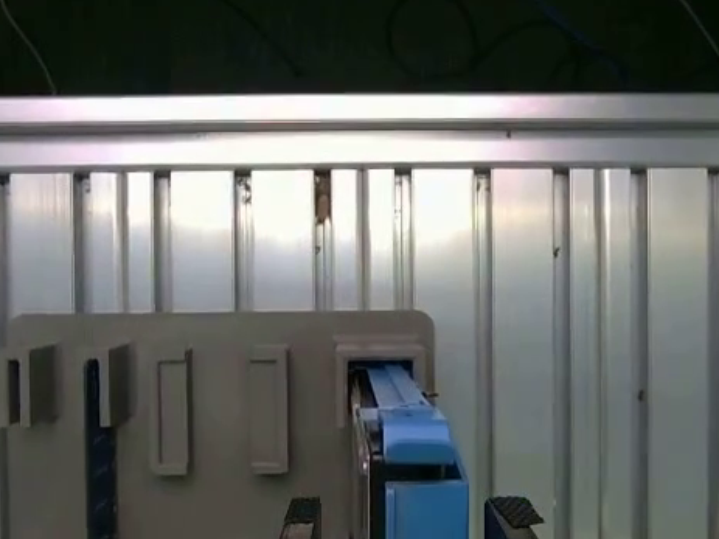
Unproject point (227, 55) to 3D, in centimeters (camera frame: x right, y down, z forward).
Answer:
(-24.4, -39.7, 115.3)

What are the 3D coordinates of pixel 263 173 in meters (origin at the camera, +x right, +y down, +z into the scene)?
(-0.048, -0.048, 0.309)

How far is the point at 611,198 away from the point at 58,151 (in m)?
0.279

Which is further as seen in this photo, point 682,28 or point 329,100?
point 682,28

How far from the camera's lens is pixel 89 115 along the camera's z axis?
30.8 cm

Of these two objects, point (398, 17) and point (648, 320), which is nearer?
point (648, 320)

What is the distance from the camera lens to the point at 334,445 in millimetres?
296

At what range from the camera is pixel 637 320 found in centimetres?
31.3

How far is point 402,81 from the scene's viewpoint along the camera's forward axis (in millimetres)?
1155

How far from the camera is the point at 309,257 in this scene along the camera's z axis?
0.307 metres

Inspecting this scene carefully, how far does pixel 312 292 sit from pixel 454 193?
0.283 feet

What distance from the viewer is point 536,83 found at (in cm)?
115.8

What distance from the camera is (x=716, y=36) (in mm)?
1165

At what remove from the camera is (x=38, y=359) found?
0.930 feet

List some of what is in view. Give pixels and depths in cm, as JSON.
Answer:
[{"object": "tray", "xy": [215, 358], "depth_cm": 29.8}]

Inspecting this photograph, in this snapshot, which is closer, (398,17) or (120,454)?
(120,454)

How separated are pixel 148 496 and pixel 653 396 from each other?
0.257 meters

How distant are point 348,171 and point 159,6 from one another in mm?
1017
